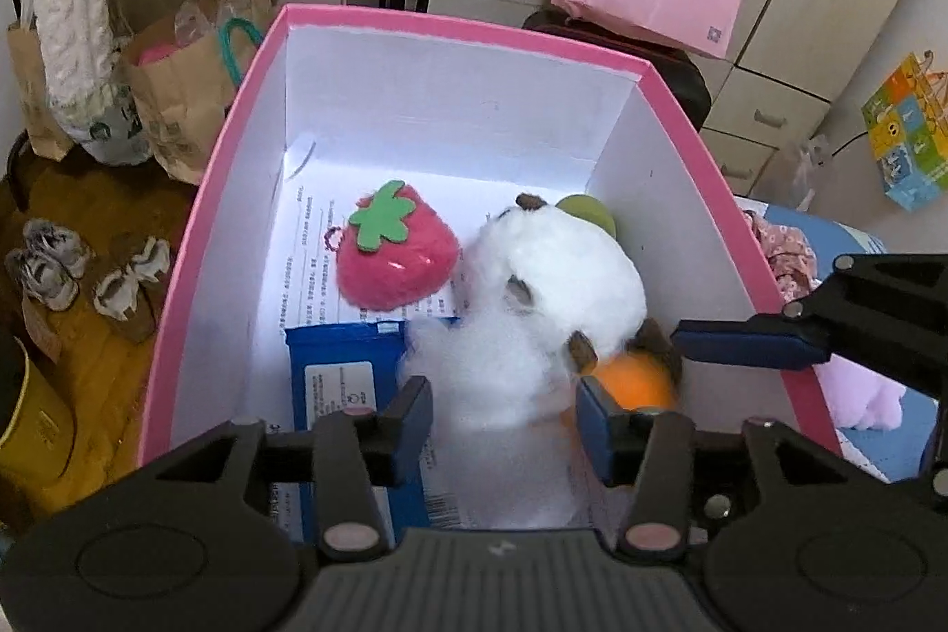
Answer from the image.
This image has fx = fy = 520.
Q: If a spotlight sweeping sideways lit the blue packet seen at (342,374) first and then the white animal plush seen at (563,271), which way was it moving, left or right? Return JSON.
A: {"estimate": "right"}
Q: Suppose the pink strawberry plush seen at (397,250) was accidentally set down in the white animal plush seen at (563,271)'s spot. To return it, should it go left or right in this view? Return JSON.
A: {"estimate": "left"}
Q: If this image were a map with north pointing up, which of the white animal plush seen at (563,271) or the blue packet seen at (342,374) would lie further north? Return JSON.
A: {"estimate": "the white animal plush"}
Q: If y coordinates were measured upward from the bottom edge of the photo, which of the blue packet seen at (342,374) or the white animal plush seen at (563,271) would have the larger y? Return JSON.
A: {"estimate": "the white animal plush"}
